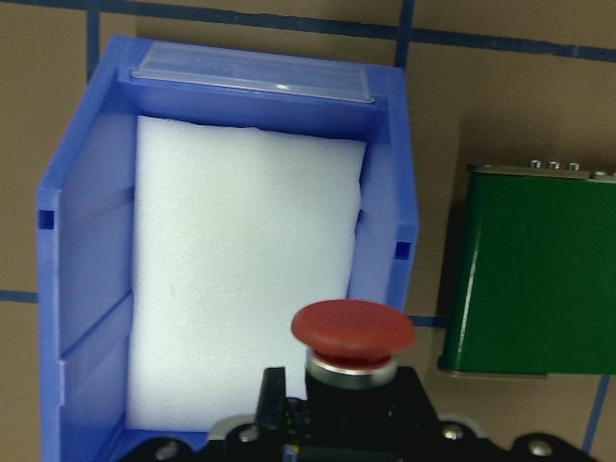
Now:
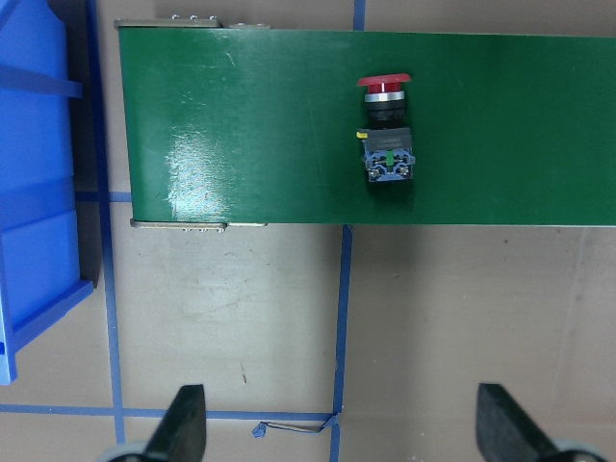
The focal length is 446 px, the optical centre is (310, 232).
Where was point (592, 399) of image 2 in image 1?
out of view
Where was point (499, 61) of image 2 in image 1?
out of view
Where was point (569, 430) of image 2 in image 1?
out of view
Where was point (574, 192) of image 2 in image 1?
out of view
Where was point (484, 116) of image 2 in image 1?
out of view
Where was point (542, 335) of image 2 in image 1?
out of view
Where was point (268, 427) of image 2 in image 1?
out of view
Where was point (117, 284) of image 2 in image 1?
hidden
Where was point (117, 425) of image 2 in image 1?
out of view
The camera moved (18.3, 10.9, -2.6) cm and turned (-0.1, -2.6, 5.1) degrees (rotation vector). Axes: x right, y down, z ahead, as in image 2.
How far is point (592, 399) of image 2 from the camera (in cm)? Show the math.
Match in image 1: out of view, so can't triangulate
Estimated depth ≈ 49.3 cm
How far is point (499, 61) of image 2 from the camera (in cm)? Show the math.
Match in image 1: out of view, so can't triangulate
Estimated depth ≈ 34.6 cm
